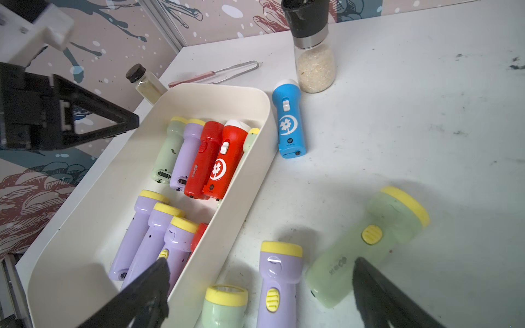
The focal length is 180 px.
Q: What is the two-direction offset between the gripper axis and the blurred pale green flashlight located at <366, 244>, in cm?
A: 9.3 cm to the right, 4.7 cm down
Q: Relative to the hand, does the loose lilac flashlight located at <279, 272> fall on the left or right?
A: right
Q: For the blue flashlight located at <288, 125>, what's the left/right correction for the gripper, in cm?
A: 3.8 cm to the right
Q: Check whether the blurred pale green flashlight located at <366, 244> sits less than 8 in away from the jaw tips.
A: yes
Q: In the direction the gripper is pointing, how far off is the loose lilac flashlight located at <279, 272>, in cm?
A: around 5.1 cm
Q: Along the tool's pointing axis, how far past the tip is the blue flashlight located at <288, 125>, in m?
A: around 0.200 m
